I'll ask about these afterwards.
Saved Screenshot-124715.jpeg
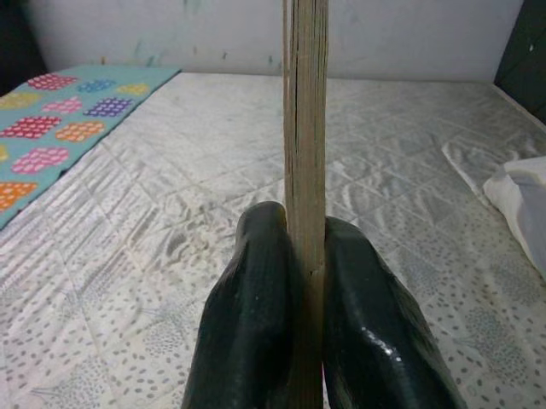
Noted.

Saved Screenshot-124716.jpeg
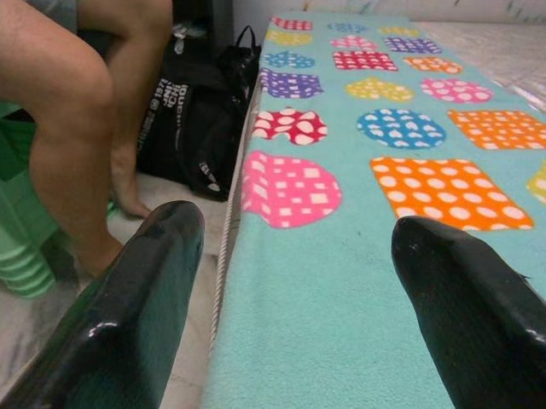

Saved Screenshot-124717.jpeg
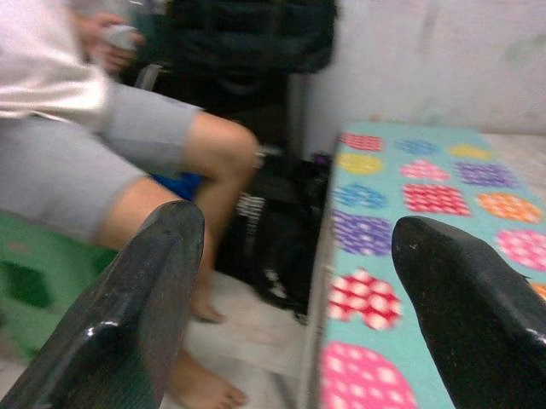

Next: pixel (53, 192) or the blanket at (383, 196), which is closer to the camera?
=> Pixel (53, 192).
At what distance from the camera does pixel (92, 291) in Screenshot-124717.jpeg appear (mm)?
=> Roughly 61 millimeters.
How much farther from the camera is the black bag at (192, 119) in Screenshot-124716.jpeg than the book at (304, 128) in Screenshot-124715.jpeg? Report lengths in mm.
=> 937 millimeters.
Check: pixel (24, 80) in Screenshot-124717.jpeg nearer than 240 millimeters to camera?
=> No.
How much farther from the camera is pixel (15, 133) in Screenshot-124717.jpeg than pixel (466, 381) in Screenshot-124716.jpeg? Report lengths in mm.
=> 486 millimeters.
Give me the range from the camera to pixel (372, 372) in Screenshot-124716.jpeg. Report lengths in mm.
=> Roughly 220 millimeters.
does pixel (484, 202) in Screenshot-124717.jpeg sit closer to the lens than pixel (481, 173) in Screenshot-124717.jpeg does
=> Yes.
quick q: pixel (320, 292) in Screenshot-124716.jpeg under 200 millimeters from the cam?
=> No.
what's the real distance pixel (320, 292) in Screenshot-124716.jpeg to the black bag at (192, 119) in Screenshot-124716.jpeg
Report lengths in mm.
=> Roughly 857 millimeters.
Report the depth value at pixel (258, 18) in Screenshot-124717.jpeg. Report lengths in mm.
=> Roughly 895 millimeters.
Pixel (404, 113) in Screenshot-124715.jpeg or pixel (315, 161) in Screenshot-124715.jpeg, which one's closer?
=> Pixel (315, 161) in Screenshot-124715.jpeg.
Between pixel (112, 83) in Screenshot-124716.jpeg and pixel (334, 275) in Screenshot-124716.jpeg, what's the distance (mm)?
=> Roughly 451 millimeters.
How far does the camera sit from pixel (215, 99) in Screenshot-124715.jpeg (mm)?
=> Roughly 1178 millimeters.
